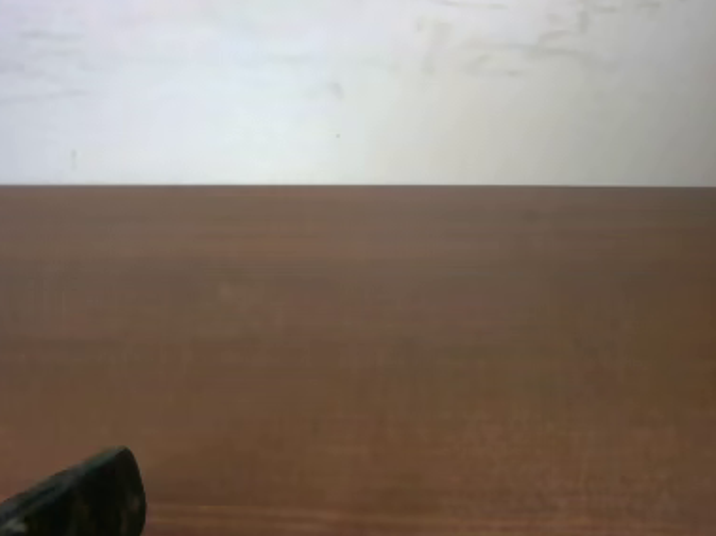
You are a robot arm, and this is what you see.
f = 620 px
* **the white wall @ (409, 46) depth value (cm):** 56.0
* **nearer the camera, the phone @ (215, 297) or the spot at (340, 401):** Phone not visible.
